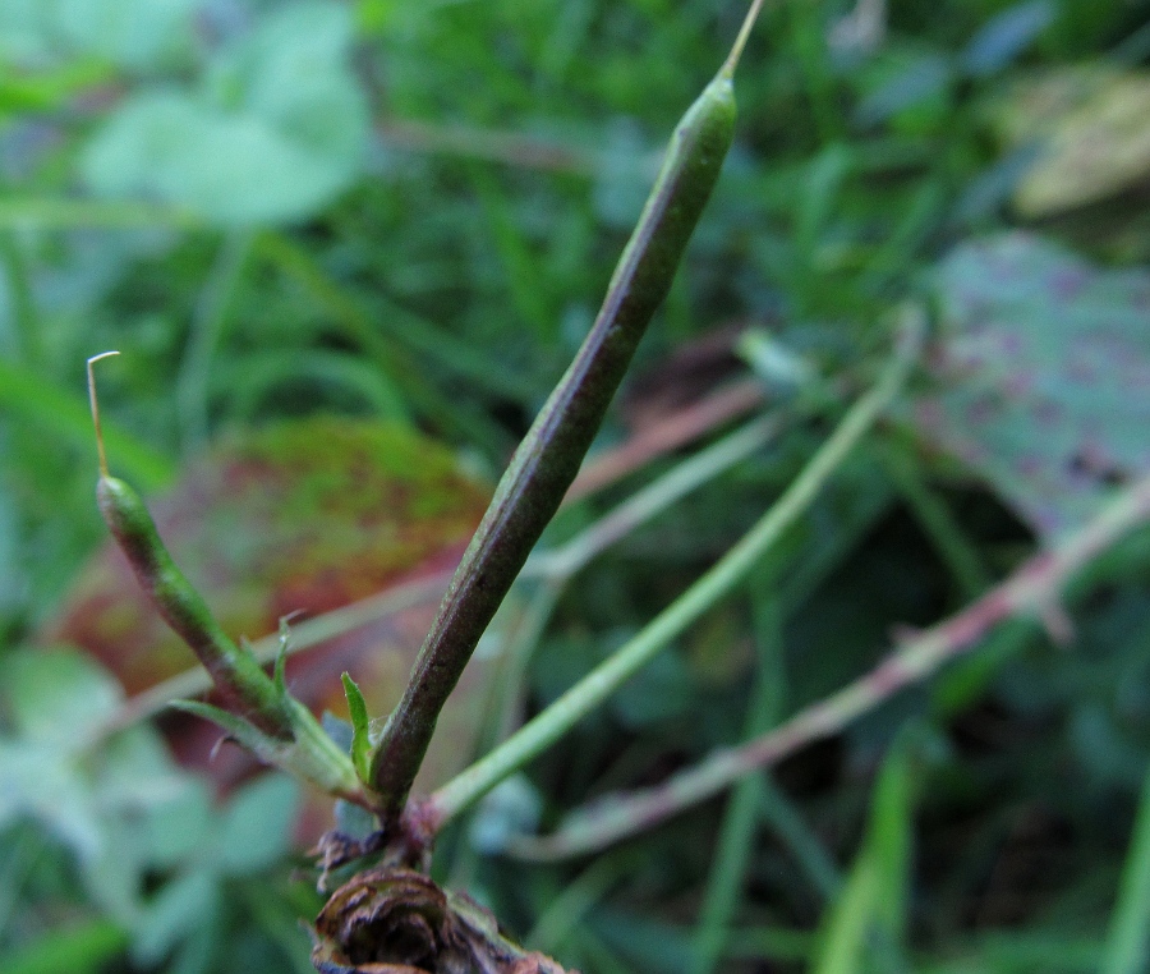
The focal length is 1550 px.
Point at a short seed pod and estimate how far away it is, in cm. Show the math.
Pixel: (184, 597)
Opposite edges: (88, 359), (284, 739)
Size in the image = sqrt((284 - 88)^2 + (739 - 359)^2) = 428 px
Physical size ≈ 1.5 cm
Distance = focal length * physical size / size in the image = 1550 * 1.5 / 428 = 5.4 cm
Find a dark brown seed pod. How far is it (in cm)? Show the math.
Pixel: (559, 436)
Opposite edges: (380, 794), (732, 88)
Size in the image = sqrt((732 - 380)^2 + (794 - 88)^2) = 789 px
Physical size ≈ 2.7 cm
Distance = focal length * physical size / size in the image = 1550 * 2.7 / 789 = 5.3 cm
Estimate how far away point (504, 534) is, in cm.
5.3
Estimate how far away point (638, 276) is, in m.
0.051
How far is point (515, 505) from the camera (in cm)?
5.3
